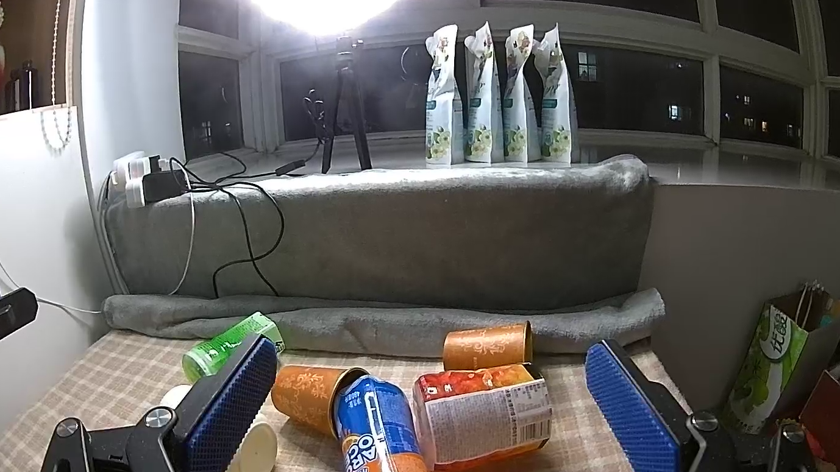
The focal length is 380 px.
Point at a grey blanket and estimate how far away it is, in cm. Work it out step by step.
Pixel: (380, 327)
Endpoints: (384, 302), (384, 355)
Span in pixels = 355 - 302 = 53 px
Real span ≈ 6.4 cm
Distance = focal length · real span / span in pixels = 380 · 6.4 / 53 = 45.9 cm
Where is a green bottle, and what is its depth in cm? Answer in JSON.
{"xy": [204, 360], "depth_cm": 33.0}
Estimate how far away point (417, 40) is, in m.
1.087
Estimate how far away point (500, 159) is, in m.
0.599
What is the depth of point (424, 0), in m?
1.022
